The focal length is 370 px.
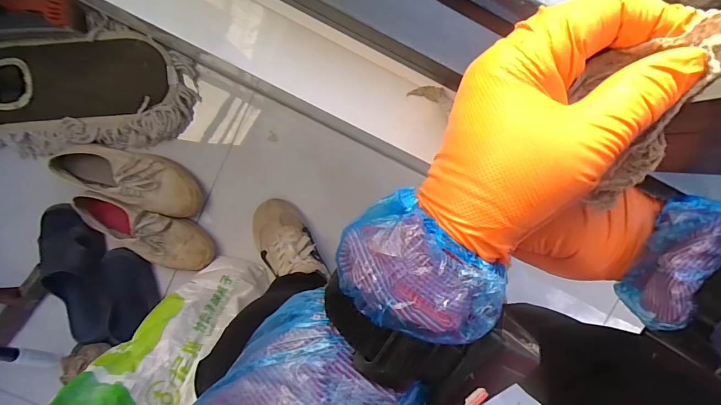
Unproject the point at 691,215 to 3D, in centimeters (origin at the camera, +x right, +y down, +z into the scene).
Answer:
(21.6, 0.9, 24.3)

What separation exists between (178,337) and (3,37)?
57.3 cm

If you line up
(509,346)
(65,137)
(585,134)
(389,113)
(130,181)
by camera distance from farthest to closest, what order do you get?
(65,137) → (130,181) → (389,113) → (509,346) → (585,134)

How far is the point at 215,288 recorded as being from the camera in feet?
1.961

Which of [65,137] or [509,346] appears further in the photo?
[65,137]

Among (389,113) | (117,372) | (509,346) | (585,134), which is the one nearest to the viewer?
(585,134)

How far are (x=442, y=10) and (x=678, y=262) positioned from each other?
0.215 meters

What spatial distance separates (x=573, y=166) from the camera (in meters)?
0.139

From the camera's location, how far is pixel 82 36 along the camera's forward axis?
2.039ft

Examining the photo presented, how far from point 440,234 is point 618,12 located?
11.1 centimetres

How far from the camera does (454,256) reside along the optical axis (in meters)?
0.158

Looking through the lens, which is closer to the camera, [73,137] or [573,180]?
[573,180]

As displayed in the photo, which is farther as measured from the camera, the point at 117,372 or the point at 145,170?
the point at 145,170

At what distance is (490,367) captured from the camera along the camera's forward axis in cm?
18.3

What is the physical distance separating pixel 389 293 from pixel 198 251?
2.008 feet

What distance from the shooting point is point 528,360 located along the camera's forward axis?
0.583 feet

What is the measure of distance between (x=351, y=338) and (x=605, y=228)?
0.631ft

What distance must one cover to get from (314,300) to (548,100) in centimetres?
14.7

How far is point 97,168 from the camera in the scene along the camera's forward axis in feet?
2.213

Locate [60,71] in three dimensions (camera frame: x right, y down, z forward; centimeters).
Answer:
(-56.0, -24.5, 69.5)

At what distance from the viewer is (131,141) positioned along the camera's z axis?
0.677 metres

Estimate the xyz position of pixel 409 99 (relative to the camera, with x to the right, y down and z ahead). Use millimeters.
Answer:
(38, -81, 291)

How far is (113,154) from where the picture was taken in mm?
647
